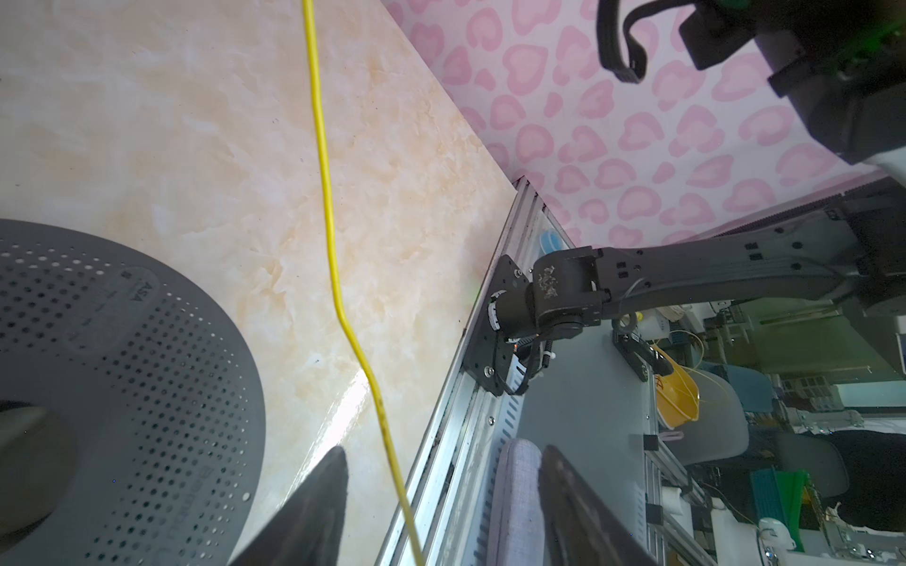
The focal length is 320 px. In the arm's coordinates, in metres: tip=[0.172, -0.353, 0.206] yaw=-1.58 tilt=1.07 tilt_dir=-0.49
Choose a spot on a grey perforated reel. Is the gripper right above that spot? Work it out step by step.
Grey perforated reel: at (146, 367)
Spot straight below the gripper: (260, 450)
Gap right in the picture ≈ -0.076 m
Gap up in the picture ≈ 0.038 m
Picture right, in the arm's axes = (cos(yaw), sin(yaw)) = (cos(-1.58), sin(-1.58)) = (-0.009, -1.000)
Picture up, in the arm's axes = (-sin(yaw), cos(yaw)) = (1.000, -0.009)
Move = gap right * picture right + gap up * picture up = -0.076 * (-0.009, -1.000) + 0.038 * (1.000, -0.009) = (0.039, 0.076) m
New position = tip + move = (0.172, -0.353) + (0.039, 0.076) = (0.211, -0.277) m
Length of the move = sqrt(0.039^2 + 0.076^2) = 0.085 m
Lined up (within 0.02 m)? 0.085 >= 0.02, so no
